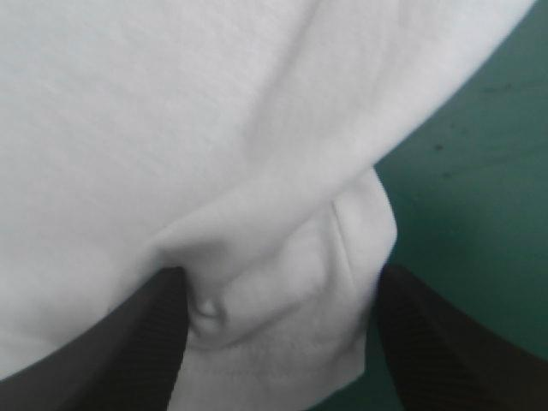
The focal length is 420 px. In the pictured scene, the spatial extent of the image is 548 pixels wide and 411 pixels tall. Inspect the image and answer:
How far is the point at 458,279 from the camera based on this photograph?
123 mm

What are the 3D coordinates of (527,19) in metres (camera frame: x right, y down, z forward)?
(0.063, -0.041, 0.106)

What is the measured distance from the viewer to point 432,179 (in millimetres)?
117

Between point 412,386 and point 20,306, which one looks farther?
point 20,306

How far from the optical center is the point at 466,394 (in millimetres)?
70

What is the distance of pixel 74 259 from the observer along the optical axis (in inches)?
5.00

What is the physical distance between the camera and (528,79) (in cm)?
10.9

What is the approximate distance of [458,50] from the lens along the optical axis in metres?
0.105

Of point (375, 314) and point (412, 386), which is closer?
point (412, 386)

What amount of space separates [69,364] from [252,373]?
0.068 meters

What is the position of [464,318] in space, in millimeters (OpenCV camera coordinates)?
(39, 27, 88)

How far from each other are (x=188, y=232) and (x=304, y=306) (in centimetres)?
4.0

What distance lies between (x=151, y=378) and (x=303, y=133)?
6.9 centimetres

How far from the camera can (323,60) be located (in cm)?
11.0

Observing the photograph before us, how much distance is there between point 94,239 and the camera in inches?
4.94

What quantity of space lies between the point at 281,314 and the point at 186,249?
33 millimetres

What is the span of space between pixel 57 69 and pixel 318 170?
0.246 ft

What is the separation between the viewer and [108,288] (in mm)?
127

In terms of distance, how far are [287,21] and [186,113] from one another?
0.118 ft

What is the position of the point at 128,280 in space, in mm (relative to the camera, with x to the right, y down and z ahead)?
(-42, 28, 125)
